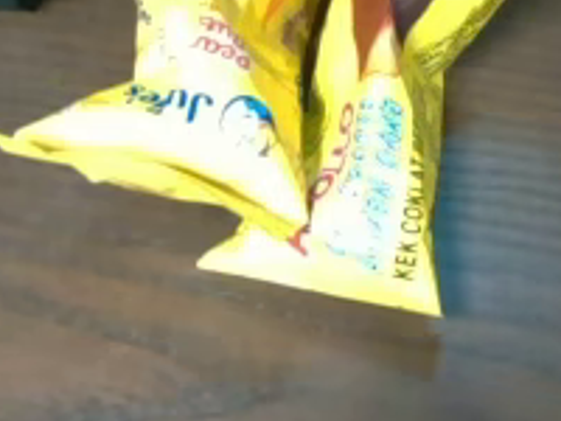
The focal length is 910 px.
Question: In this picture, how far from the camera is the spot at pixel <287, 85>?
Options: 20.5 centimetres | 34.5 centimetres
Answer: 20.5 centimetres

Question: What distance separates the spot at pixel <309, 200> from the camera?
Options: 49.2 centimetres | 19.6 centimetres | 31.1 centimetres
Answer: 19.6 centimetres

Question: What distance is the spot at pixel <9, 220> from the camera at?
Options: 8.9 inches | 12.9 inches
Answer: 8.9 inches

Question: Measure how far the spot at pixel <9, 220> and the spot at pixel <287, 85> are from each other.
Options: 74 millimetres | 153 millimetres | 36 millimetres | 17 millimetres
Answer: 74 millimetres

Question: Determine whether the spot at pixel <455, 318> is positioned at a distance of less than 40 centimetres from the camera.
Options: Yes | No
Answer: Yes

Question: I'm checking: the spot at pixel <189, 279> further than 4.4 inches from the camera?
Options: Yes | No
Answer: Yes

